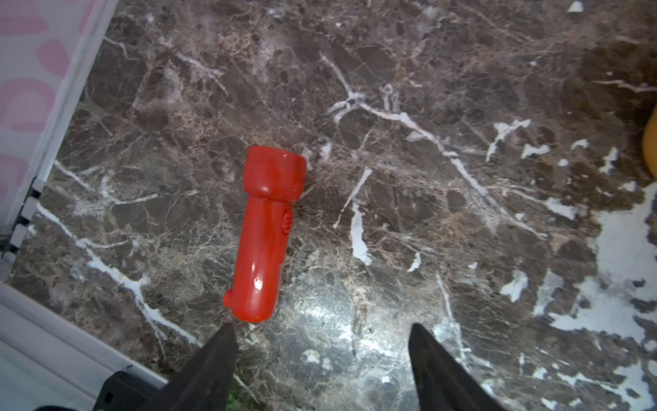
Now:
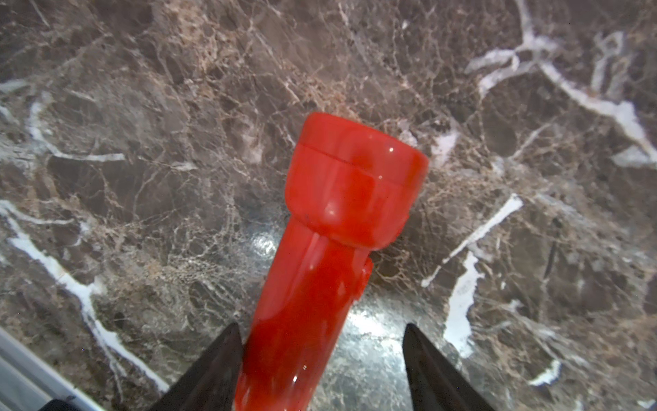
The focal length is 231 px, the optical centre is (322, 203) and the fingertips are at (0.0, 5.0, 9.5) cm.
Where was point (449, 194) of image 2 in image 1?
[335, 174]
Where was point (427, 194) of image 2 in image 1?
[324, 176]
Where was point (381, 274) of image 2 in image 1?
[310, 227]
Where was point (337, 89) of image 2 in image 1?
[267, 135]
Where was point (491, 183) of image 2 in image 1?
[354, 163]
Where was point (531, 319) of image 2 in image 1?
[396, 231]
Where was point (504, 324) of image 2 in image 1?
[383, 239]
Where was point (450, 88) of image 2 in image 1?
[321, 123]
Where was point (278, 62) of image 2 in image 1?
[235, 128]
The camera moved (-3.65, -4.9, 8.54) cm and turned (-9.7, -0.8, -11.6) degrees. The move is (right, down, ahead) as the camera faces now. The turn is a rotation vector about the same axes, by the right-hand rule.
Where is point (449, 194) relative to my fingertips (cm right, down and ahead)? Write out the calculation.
In image 1: (335, 174)
Lens distortion: small
With the camera's turn undone = (335, 174) rotated by (9.7, 0.8, 11.6) degrees = (349, 137)
Disparity in x = 349 - 449 = -100 px
Pixels from centre = 349 - 322 = 27 px
Depth = (focal length * move right - pixels from centre * move ahead) / disparity = (231 * (-3.65) - 27 * 8.54) / (-100) = (-843.15 - 230.58) / (-100) = -1073.73 / (-100) = 10.7 cm
Right of the camera = (x - centre x) * depth / focal length = (449 - 322) * 10.7 / 231 = 5.9 cm
Down from the camera = (y - centre y) * depth / focal length = (194 - 203) * 10.7 / 231 = -0.4 cm
From the fingertips = (right, down, depth) - fingertips = (5.9, -0.4, 10.7) - (0.0, 5.0, 9.5) = (5.9, -5.4, 1.2) cm
Would closing now pinch that exact spot? no
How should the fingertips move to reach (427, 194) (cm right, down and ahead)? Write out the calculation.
In image 1: (324, 176)
Lens distortion: small
With the camera's turn undone = (324, 176) rotated by (9.7, 0.8, 11.6) degrees = (337, 137)
Disparity in x = 337 - 427 = -90 px
Pixels from centre = 337 - 322 = 15 px
Depth = (focal length * move right - pixels from centre * move ahead) / disparity = (231 * (-3.65) - 15 * 8.54) / (-90) = (-843.15 - 128.1) / (-90) = -971.25 / (-90) = 10.8 cm
Right of the camera = (x - centre x) * depth / focal length = (427 - 322) * 10.8 / 231 = 4.9 cm
Down from the camera = (y - centre y) * depth / focal length = (194 - 203) * 10.8 / 231 = -0.4 cm
From the fingertips = (right, down, depth) - fingertips = (4.9, -0.4, 10.8) - (0.0, 5.0, 9.5) = (4.9, -5.4, 1.3) cm
Would closing now pinch that exact spot? no
